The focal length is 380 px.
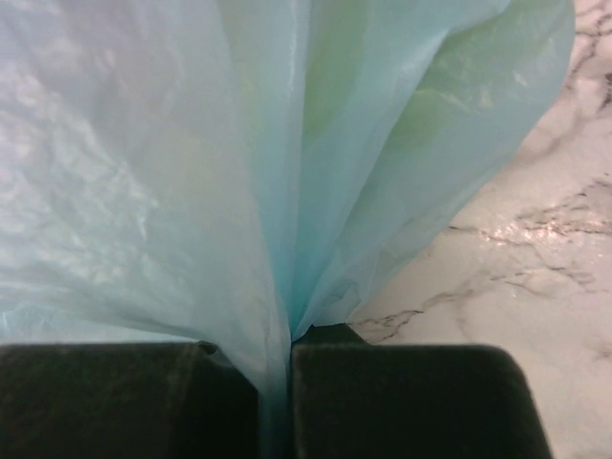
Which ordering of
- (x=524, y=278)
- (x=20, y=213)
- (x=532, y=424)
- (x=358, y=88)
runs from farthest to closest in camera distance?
(x=20, y=213) > (x=524, y=278) > (x=358, y=88) > (x=532, y=424)

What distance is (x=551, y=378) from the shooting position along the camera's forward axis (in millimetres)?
144

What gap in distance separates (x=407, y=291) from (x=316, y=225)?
57 mm

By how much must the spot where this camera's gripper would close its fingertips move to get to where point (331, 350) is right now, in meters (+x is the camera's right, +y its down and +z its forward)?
(0.008, -0.009, -0.115)

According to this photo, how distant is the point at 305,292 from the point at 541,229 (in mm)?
88

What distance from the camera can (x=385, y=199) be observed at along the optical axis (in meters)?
0.13

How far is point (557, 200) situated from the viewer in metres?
0.13

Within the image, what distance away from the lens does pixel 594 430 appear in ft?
0.47

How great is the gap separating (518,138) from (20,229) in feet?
0.70

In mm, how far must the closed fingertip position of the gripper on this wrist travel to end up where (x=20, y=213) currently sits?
134

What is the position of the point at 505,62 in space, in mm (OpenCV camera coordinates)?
(66, -56, 124)

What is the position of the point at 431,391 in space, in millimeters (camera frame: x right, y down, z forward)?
(10, 13, 31)

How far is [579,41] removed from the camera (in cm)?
11.7

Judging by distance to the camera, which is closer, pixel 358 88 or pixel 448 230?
pixel 358 88

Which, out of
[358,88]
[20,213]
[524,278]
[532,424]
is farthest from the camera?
[20,213]

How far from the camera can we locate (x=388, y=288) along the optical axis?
0.15 meters

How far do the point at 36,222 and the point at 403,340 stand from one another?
6.88 inches

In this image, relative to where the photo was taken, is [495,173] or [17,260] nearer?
[495,173]

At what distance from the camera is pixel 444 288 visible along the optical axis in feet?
0.49

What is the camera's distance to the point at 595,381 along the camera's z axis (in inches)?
5.48

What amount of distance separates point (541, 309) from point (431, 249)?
0.05 meters

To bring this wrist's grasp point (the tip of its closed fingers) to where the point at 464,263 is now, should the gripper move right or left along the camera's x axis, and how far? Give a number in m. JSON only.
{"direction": "right", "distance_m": 0.066}

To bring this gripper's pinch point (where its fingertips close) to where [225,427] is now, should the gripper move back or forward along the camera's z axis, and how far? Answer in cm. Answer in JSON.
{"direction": "back", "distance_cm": 9.7}

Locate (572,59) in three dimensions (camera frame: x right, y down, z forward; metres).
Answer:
(0.084, -0.055, 0.119)

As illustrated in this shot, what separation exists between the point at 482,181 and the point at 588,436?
10.9cm

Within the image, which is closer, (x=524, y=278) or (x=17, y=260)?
(x=524, y=278)

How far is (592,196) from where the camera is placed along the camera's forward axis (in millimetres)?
126
